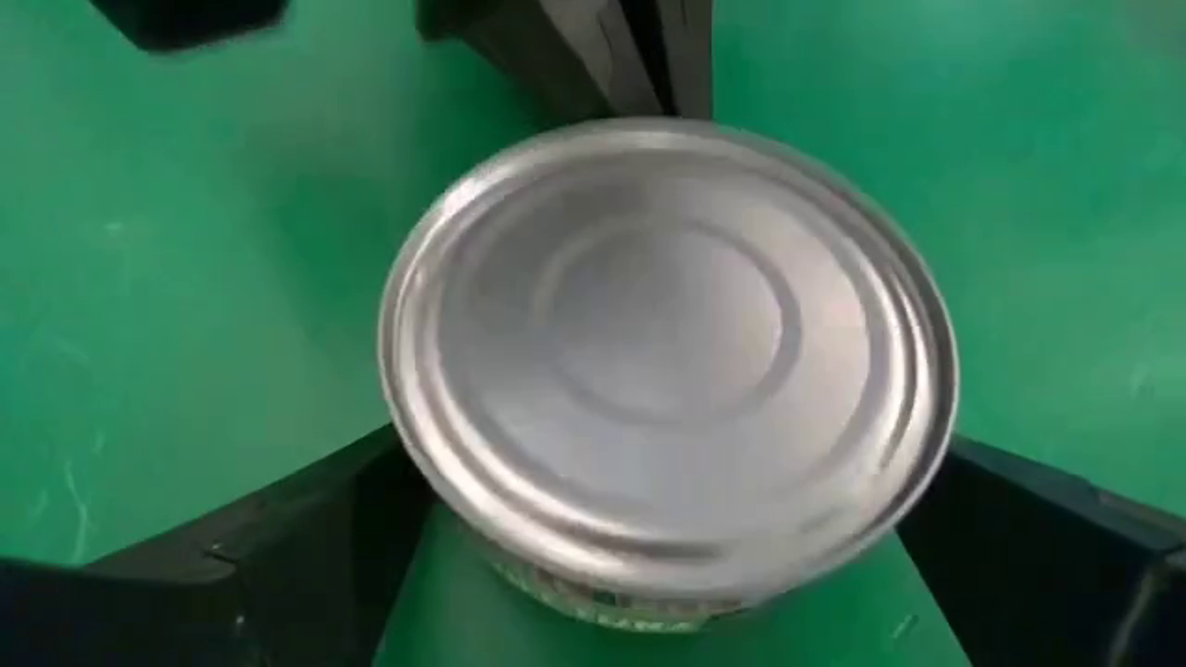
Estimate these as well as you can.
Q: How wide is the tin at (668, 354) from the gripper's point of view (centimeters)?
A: It's about 9.0 centimeters across.
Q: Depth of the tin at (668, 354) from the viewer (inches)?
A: It's roughly 4.0 inches from the lens.
